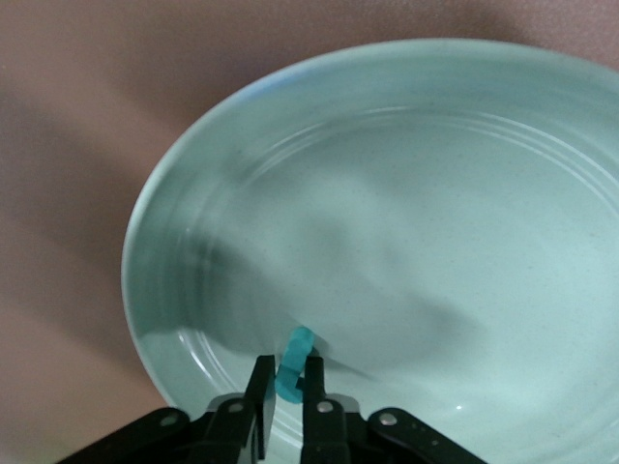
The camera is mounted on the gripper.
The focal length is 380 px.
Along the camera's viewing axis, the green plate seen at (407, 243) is 12.0 centimetres out.
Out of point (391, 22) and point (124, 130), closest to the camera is point (391, 22).
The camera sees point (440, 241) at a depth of 11.7 centimetres.
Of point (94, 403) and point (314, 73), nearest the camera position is point (314, 73).
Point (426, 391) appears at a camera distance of 14.9 centimetres.
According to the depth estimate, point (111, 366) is 19.6 centimetres from the camera.
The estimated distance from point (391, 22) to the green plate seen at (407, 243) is 6.3 centimetres.
